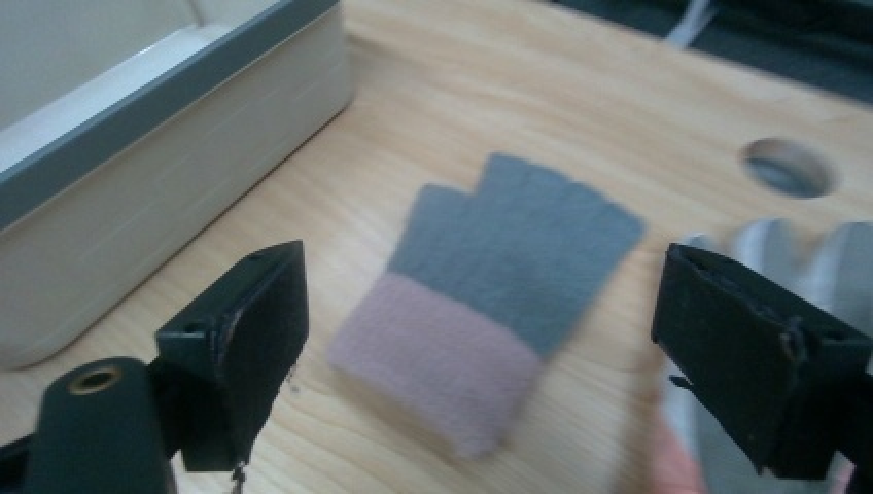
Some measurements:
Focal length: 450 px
How wide does the glove measure? Tell me briefly.
Side to side, the width of the glove is about 9.3 centimeters.
